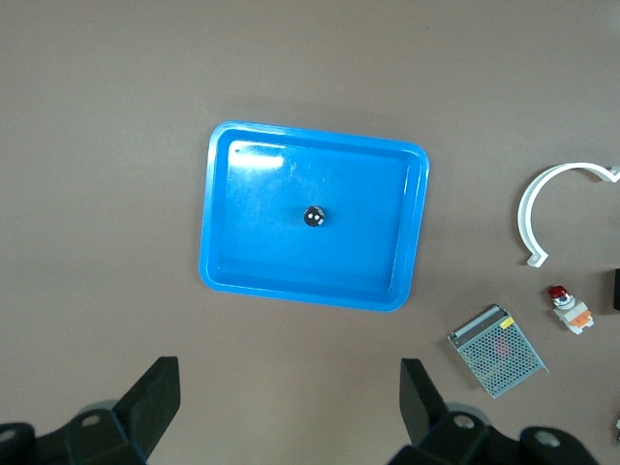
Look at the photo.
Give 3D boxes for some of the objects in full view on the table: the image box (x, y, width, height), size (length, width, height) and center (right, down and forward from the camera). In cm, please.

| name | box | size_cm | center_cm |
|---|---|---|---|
| blue plastic tray | [199, 121, 230, 191] | [32.9, 25.9, 3.2] | [0.2, -2.2, 58.8] |

